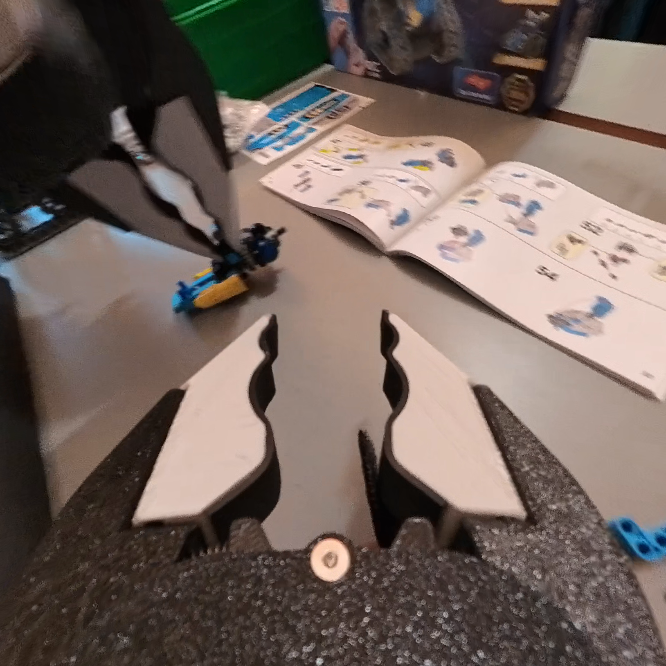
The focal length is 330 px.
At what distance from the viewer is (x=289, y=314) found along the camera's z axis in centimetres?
24.5

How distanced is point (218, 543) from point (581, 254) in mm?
261

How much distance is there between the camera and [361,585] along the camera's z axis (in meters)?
0.047

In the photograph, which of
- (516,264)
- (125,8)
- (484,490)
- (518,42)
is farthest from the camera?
(518,42)

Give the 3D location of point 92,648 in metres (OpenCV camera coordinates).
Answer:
(-0.031, 0.041, 0.041)

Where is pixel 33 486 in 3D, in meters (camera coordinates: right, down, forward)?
(-0.178, 0.092, 0.192)

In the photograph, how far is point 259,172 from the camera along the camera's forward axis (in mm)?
376

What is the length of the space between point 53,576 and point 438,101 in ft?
1.582

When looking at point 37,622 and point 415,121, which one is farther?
point 415,121

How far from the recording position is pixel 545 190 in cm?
25.0

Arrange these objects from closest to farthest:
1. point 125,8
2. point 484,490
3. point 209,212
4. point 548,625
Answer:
point 548,625
point 484,490
point 125,8
point 209,212

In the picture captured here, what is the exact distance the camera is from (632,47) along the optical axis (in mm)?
374

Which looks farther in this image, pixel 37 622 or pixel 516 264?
pixel 516 264

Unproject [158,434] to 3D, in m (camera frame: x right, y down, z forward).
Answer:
(-0.041, 0.024, 0.077)

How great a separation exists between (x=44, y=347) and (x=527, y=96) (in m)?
0.487

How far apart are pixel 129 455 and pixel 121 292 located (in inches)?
10.82

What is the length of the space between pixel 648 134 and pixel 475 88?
162 mm

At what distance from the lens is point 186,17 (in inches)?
21.38

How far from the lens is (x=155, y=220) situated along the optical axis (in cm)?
18.5

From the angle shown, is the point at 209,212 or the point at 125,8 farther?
the point at 209,212

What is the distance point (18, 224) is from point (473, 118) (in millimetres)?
508

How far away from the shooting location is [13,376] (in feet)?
0.804

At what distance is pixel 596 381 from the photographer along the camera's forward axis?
0.175 m
